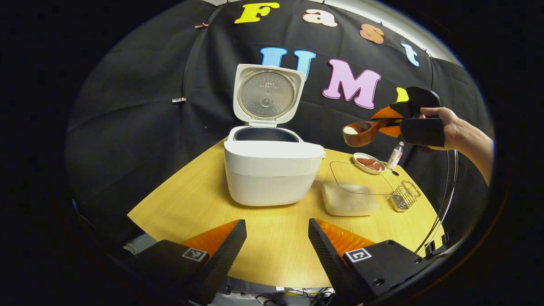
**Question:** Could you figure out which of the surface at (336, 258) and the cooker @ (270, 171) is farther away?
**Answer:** The cooker @ (270, 171) is further away.

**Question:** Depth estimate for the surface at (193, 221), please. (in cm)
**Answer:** Estimated at 27.3 centimeters.

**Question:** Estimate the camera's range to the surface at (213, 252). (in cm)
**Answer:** Somewhere near 7.3 centimeters.

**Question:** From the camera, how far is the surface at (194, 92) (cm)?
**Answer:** Depth: 77.0 centimeters.

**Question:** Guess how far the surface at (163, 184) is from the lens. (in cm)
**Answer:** That's 36.3 centimeters.

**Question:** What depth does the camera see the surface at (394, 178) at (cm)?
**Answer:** Estimated at 56.8 centimeters.

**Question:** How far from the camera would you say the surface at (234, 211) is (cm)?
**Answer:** Depth: 33.2 centimeters.

